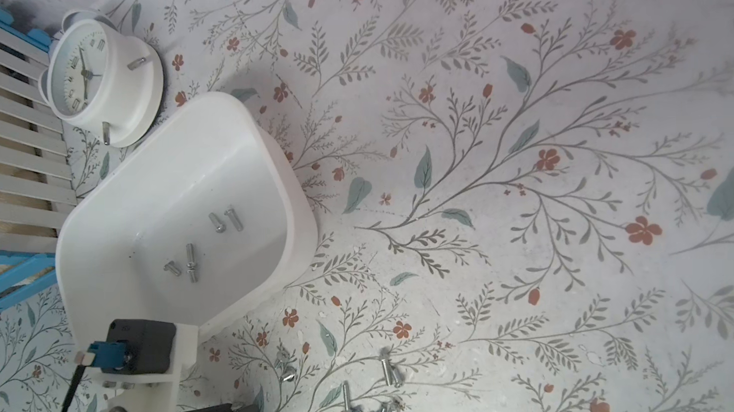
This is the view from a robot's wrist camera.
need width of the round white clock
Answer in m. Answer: approx. 0.125 metres
